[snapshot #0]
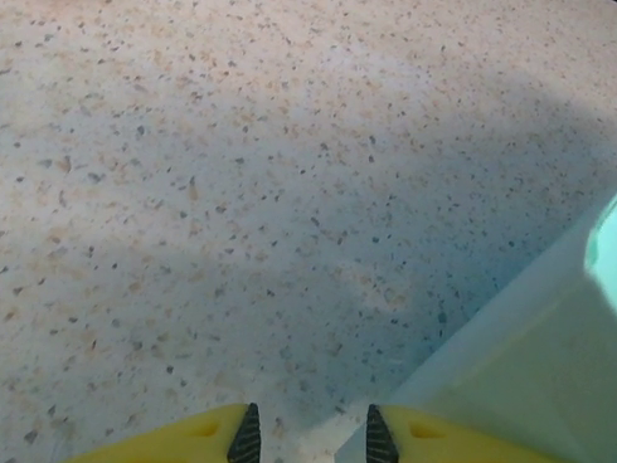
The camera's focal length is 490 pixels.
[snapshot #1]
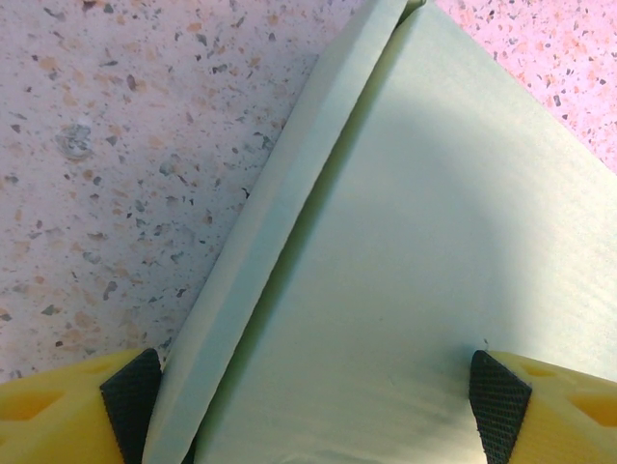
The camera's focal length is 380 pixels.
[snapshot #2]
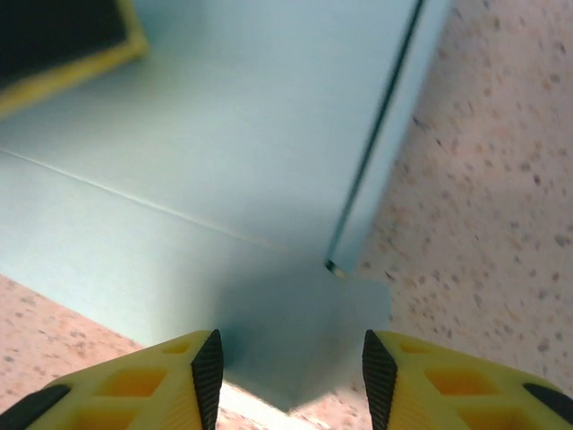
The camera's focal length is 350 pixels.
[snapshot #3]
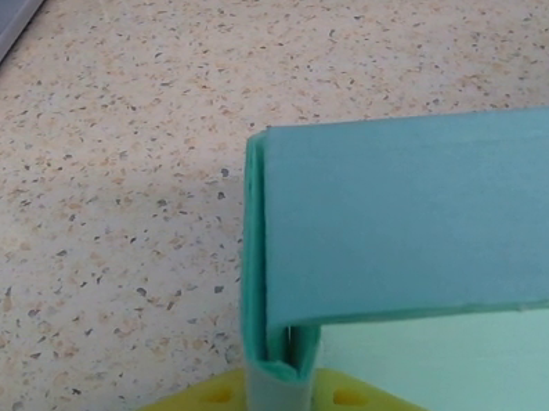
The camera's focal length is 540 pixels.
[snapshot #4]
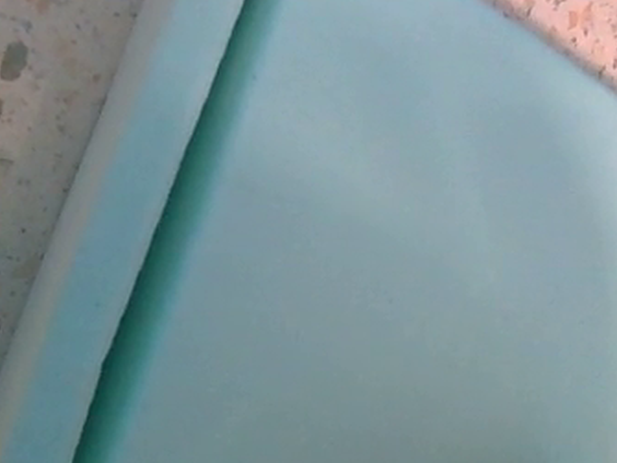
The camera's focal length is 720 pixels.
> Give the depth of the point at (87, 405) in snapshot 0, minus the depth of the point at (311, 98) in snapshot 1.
0.041 m.
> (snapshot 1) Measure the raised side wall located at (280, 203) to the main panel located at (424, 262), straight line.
0.035 m.
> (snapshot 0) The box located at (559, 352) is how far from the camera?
0.065 m.
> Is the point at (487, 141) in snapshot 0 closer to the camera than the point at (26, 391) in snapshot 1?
No.
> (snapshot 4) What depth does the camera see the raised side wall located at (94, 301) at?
0.075 m.
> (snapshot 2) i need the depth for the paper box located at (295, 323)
0.096 m.
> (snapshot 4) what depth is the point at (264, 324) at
0.088 m.
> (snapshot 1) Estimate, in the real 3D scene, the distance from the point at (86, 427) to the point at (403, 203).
0.073 m.
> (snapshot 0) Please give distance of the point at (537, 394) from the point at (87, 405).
0.108 m.
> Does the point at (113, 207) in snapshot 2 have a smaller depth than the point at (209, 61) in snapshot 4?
No.
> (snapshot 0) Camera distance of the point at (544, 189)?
0.257 m.
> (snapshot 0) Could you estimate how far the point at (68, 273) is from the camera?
0.139 m.
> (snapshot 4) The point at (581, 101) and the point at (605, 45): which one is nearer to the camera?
The point at (581, 101).
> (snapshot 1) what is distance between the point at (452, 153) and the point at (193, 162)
0.064 m.
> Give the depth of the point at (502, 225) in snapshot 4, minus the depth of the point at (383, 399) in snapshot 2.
0.028 m.
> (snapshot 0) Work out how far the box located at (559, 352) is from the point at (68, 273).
0.126 m.
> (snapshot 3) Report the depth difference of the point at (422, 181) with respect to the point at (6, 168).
-0.159 m.
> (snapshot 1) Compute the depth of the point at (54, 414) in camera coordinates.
0.060 m.
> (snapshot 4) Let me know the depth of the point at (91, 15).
0.101 m.
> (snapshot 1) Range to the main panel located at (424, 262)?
0.082 m.
